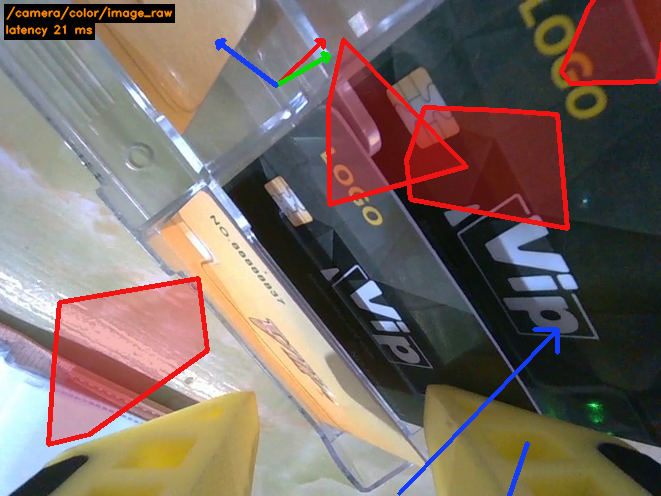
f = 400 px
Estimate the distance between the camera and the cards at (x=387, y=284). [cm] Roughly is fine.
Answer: ~8 cm
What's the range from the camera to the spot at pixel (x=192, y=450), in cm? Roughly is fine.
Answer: ~7 cm
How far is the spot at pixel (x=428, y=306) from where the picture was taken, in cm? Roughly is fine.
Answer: ~8 cm
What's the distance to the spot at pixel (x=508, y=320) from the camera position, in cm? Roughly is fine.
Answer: ~7 cm
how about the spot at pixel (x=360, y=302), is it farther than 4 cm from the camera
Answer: Yes
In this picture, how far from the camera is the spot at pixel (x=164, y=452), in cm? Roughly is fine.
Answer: ~7 cm
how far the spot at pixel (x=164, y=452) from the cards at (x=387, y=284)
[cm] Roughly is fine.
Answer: ~5 cm
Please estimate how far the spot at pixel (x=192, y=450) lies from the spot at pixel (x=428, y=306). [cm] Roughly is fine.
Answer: ~5 cm
